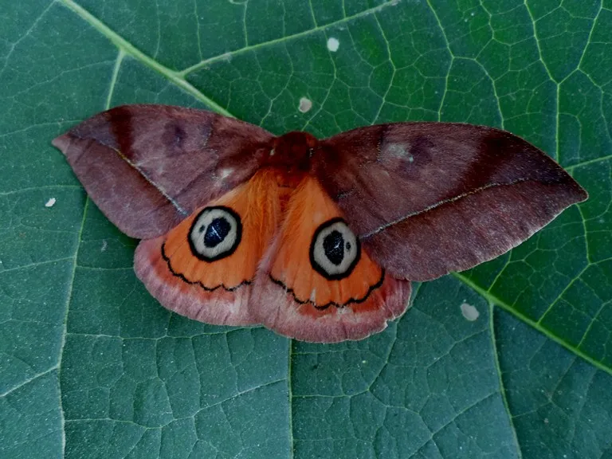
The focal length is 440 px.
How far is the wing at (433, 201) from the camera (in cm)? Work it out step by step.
Edges: (329, 194), (587, 194)
True size ~ 4.9 cm
Size in the image = 587 - 329 = 258 px
Depth = focal length * true size / size in the image = 440 * 4.9 / 258 = 8.4 cm
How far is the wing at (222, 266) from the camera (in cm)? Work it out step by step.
Edges: (256, 173), (256, 324)
True size ~ 3.1 cm
Size in the image = 324 - 173 = 151 px
Depth = focal length * true size / size in the image = 440 * 3.1 / 151 = 9.0 cm
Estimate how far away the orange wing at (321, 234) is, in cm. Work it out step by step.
Edges: (292, 192), (403, 314)
True size ~ 3.1 cm
Size in the image = sqrt((403 - 292)**2 + (314 - 192)**2) = 165 px
Depth = focal length * true size / size in the image = 440 * 3.1 / 165 = 8.3 cm
